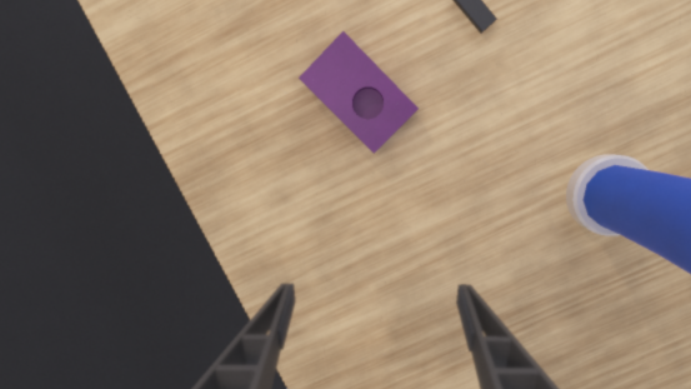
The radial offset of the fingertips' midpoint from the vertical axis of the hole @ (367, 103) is 8.3 centimeters.
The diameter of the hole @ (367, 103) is 3.3 centimeters.
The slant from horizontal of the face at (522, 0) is 0 degrees.
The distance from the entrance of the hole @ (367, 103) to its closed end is 1.9 centimeters.
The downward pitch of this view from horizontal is 80 degrees.
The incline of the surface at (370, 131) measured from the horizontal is 0 degrees.
